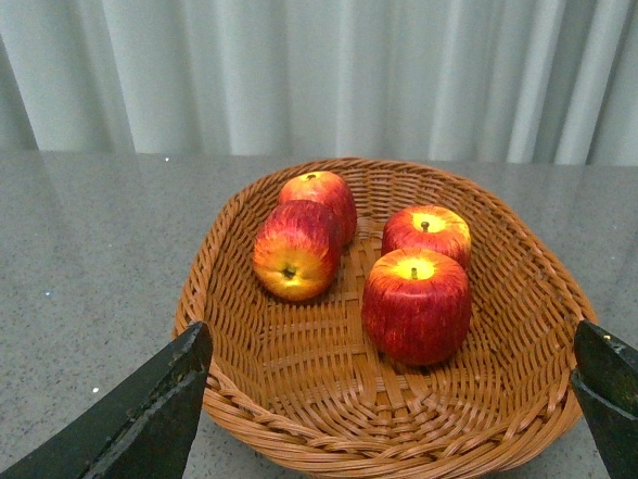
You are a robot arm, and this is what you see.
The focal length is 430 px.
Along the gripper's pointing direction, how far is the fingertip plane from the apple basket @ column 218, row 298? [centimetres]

It's 13.9 centimetres.

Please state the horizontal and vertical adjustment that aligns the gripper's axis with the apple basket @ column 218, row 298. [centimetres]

You'd move 8.9 centimetres left and 9.9 centimetres down.

